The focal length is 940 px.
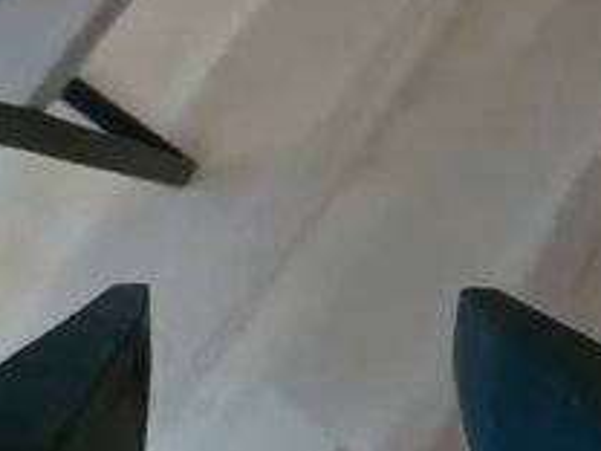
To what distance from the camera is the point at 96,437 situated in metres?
0.077

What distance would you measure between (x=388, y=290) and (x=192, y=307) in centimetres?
7.3

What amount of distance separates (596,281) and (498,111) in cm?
7.0

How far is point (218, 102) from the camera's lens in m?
0.360

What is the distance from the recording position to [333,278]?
1.136ft

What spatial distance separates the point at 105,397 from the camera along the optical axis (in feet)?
0.262

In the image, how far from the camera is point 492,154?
346 millimetres

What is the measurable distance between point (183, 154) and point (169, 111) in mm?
19

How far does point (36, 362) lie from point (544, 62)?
297 millimetres

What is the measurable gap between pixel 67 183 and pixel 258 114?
0.080 metres

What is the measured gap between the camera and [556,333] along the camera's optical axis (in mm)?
94

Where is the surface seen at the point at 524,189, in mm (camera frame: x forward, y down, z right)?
(343, -14, 80)

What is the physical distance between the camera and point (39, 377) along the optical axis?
0.079m

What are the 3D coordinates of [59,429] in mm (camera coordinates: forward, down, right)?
(70, 15, -18)

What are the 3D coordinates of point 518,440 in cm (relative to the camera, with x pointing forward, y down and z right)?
(9.1, 2.0, 2.0)

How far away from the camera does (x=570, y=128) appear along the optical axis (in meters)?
0.344

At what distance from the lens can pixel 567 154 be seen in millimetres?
343

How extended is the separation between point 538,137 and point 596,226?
0.123ft
